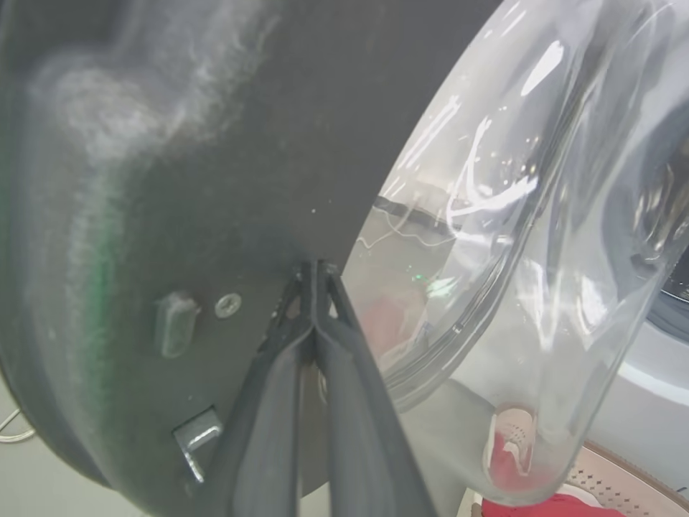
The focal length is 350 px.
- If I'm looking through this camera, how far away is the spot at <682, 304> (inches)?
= 17.2
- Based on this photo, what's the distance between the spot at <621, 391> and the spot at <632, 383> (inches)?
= 0.9
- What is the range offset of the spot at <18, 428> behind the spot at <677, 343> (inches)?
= 3.1
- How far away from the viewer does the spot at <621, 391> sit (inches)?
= 19.3
